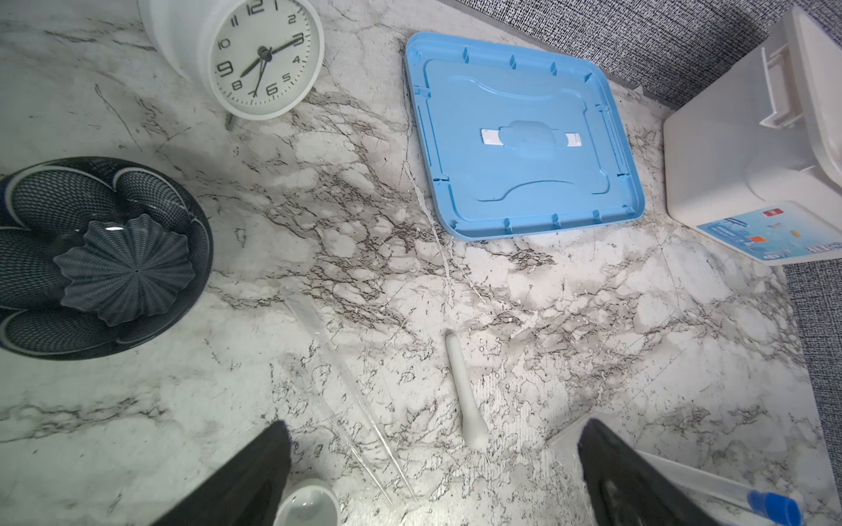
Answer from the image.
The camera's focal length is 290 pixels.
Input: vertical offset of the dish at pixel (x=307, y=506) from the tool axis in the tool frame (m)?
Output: The up/down offset of the dish at pixel (x=307, y=506) from the tool axis, in the gripper frame, is 0.142 m down.
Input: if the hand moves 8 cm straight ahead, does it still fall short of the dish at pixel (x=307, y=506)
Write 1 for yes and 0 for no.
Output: 0
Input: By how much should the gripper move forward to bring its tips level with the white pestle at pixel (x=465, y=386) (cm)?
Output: 14.4 cm ahead.
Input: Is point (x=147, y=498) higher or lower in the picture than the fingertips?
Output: Point (x=147, y=498) is lower in the picture.
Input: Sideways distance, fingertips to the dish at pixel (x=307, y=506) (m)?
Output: 0.087 m to the left, approximately.
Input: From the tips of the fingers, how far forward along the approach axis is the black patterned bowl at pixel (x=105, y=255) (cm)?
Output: 12.9 cm forward.
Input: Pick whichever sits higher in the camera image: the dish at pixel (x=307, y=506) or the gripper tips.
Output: In the camera image, the gripper tips appear higher than the dish at pixel (x=307, y=506).
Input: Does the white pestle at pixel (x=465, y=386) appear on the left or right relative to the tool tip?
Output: The answer is right.
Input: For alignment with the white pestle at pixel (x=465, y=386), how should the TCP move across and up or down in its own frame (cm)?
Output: Move the gripper 3.3 cm to the right and 13.2 cm down.
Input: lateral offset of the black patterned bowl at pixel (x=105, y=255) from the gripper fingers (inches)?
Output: Probably 8.9 in to the left.
